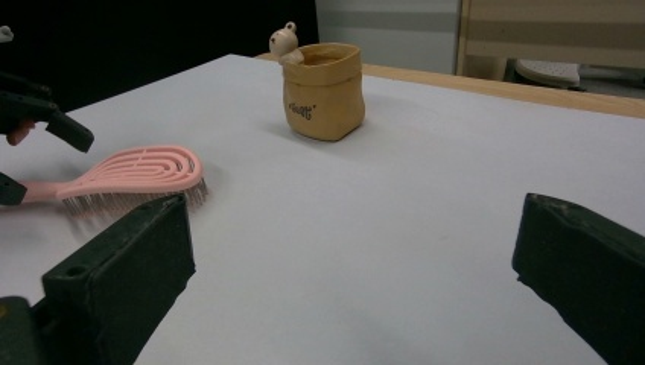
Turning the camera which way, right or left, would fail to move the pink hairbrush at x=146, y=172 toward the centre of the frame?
Right.

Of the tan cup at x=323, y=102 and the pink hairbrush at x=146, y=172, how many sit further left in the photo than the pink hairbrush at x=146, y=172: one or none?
None.

